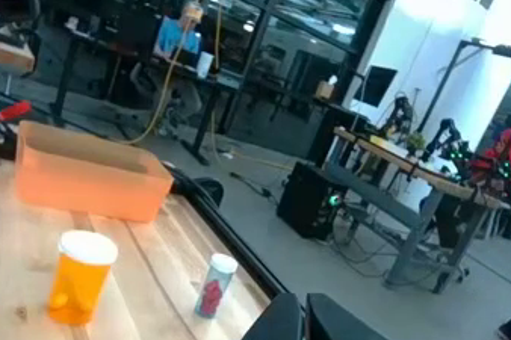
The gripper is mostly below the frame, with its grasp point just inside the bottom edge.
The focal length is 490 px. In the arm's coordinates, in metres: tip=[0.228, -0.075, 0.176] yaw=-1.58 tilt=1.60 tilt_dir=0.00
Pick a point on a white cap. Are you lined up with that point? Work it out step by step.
White cap: at (88, 247)
Spot straight below the gripper: below the image
Error right in the image ≈ -0.105 m
Error up in the image ≈ 0.269 m
Image right, in the arm's axes = (cos(yaw), sin(yaw)) = (cos(-1.58), sin(-1.58)) = (-0.009, -1.000)
Image up, in the arm's axes = (-sin(yaw), cos(yaw)) = (1.000, -0.009)
Move = error right · image right + error up · image up = -0.105 · (-0.009, -1.000) + 0.269 · (1.000, -0.009) = (0.270, 0.103) m
New position = tip + move = (0.228, -0.075) + (0.270, 0.103) = (0.498, 0.028) m
Distance to move = √(0.270² + 0.103²) = 0.289 m
Lined up (within 0.02 m)? 0.289 ≥ 0.02, so no
